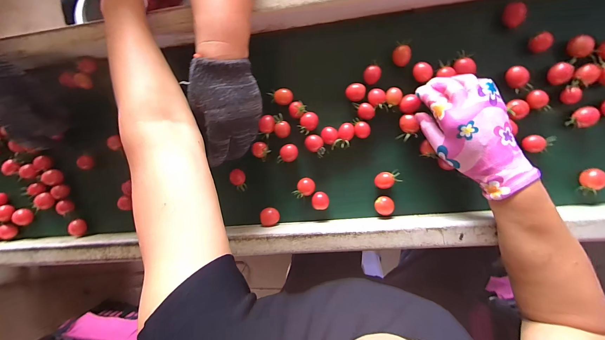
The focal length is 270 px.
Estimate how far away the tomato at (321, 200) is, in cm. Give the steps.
Edge pixels: (320, 191), (320, 210)
Actual size ≈ 3.1 cm
Size in the image = 210 − 191 = 19 px
Distance = focal length × actual size / size in the image = 270 × 3.1 / 19 = 44.1 cm
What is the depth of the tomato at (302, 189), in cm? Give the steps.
Edge pixels: (310, 178), (298, 198)
Actual size ≈ 3.7 cm
Size in the image = √((310 − 298)² + (198 − 178)²) = 23 px
Distance = focal length × actual size / size in the image = 270 × 3.7 / 23 = 43.4 cm
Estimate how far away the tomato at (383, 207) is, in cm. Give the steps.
Edge pixels: (374, 206), (394, 206)
Actual size ≈ 3.2 cm
Size in the image = 394 − 374 = 20 px
Distance = focal length × actual size / size in the image = 270 × 3.2 / 20 = 43.2 cm
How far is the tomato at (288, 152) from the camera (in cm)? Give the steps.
Edge pixels: (279, 153), (298, 153)
Actual size ≈ 3.0 cm
Size in the image = 298 − 279 = 19 px
Distance = focal length × actual size / size in the image = 270 × 3.0 / 19 = 42.6 cm
